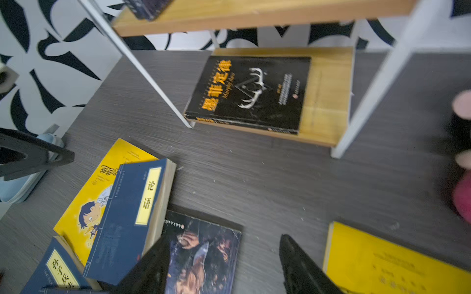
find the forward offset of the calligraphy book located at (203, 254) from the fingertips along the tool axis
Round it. Close to 0.09 meters.
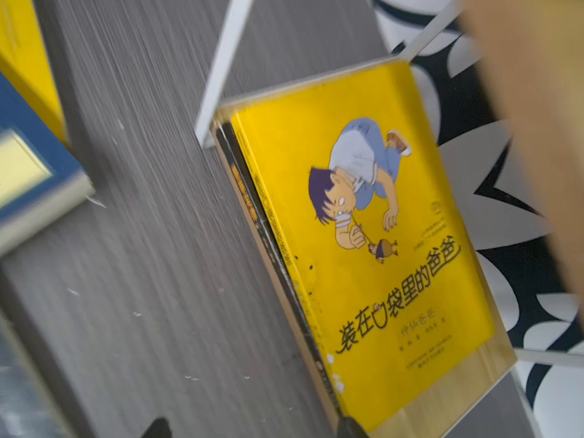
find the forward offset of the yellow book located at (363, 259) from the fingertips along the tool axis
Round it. Close to 0.13 meters.
